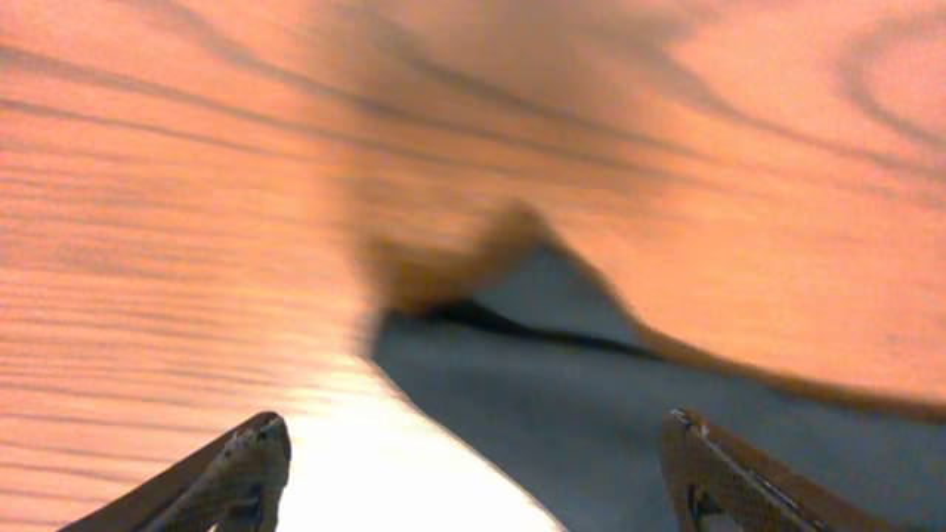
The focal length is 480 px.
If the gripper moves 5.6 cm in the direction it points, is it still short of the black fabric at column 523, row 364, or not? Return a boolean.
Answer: true
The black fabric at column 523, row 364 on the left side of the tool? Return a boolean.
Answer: false
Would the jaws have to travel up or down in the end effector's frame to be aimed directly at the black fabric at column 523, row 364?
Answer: down
